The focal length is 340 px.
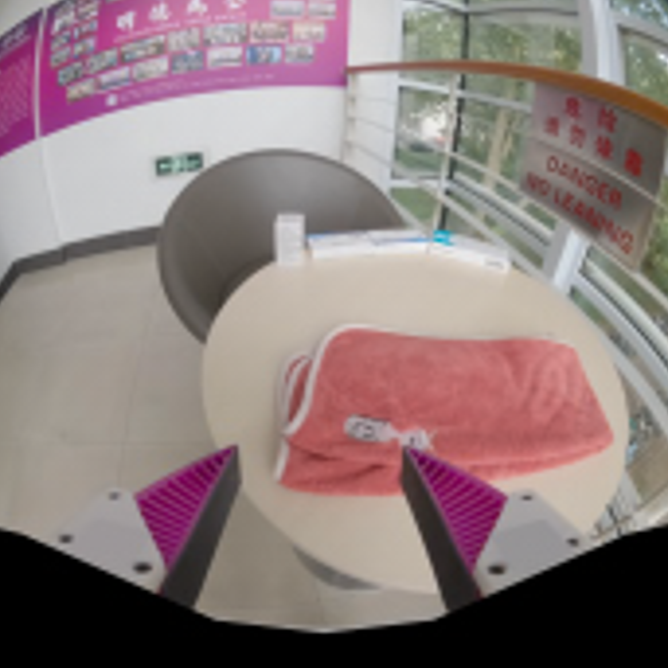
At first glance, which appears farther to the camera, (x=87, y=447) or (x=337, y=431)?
(x=87, y=447)

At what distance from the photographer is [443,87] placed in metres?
1.995

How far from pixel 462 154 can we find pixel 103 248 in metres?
2.986

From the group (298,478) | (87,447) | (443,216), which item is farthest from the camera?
(443,216)

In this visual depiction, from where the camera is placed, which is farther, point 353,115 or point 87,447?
point 353,115

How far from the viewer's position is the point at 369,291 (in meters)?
0.498

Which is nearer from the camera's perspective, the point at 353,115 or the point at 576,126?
the point at 576,126

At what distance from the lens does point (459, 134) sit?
2.330 m

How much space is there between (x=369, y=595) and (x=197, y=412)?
885 mm

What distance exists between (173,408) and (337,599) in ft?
2.966

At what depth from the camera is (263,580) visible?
2.528 feet

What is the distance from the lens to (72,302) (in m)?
1.663

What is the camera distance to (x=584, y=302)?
1.513m

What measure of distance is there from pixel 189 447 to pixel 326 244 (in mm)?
900

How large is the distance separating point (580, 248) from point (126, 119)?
109.89 inches

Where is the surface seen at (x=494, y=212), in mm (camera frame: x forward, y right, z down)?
(2168, 1163, -863)

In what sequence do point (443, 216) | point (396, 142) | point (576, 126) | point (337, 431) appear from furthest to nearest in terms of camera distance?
point (443, 216)
point (396, 142)
point (576, 126)
point (337, 431)

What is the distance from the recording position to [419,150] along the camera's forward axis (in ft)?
7.902

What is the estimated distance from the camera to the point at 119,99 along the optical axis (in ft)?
4.808

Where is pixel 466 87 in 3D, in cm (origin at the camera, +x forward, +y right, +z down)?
(202.3, 107.4, -193.3)

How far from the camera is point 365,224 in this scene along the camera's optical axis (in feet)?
3.764

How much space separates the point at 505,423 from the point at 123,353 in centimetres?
159.6

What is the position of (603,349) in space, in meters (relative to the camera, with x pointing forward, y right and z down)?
(0.420, 0.435, 0.029)
